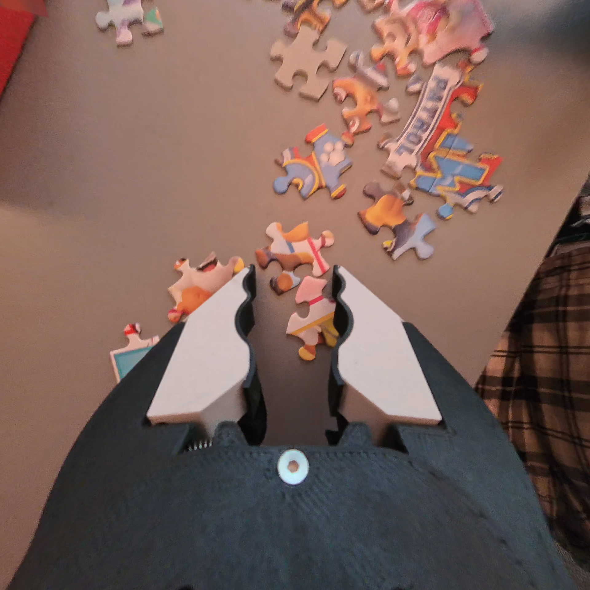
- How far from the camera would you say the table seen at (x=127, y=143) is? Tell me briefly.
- Roughly 6.5 in.
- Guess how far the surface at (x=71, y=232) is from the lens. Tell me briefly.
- 6.5 in.
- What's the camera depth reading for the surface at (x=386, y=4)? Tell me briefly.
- 6.3 in.
